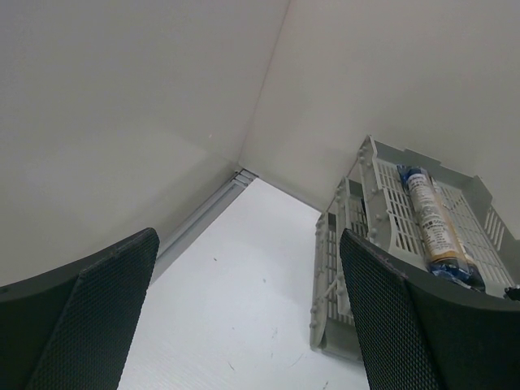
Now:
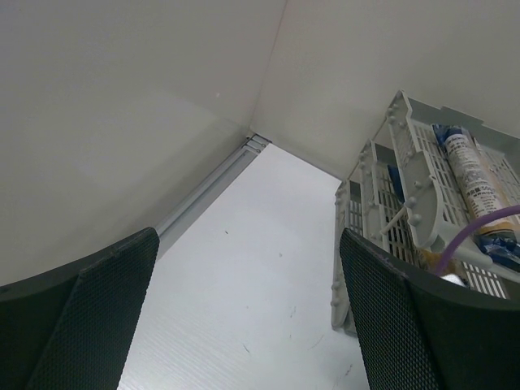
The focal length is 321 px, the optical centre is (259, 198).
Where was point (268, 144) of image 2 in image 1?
[255, 178]
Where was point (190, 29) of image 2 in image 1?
[187, 86]
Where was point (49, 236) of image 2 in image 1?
[59, 260]
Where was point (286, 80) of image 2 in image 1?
[271, 122]
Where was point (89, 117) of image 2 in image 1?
[101, 160]
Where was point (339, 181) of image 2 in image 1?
[319, 213]
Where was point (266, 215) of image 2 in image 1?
[252, 244]
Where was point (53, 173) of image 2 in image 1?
[68, 206]
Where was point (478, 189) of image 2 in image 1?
[431, 222]
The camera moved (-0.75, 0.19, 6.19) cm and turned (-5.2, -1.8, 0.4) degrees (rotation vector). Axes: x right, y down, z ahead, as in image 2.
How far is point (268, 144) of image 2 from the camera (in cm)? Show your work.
Same point in image 1: (255, 178)
Lens distortion: small
Corrected for the turn = (255, 178) rotated by (5.2, 1.8, -0.4) degrees = (265, 148)
Disparity in y = 148 − 144 = 4 px, too small to triangulate
Estimated depth ≈ 77.2 cm
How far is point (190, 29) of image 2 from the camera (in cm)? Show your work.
Same point in image 1: (187, 86)
Lens distortion: small
Corrected for the turn = (187, 86) rotated by (5.2, 1.8, -0.4) degrees = (194, 54)
Disparity in y = 54 − 29 = 25 px
Pixels from centre = 54 − 198 = -144 px
Depth = (focal length × move down − pixels from centre × move ahead) / disparity = (321 × 0.19 − (-144) × 6.19) / 25 = (60.99 − (-891.36)) / 25 = 952.35 / 25 = 38.1 cm
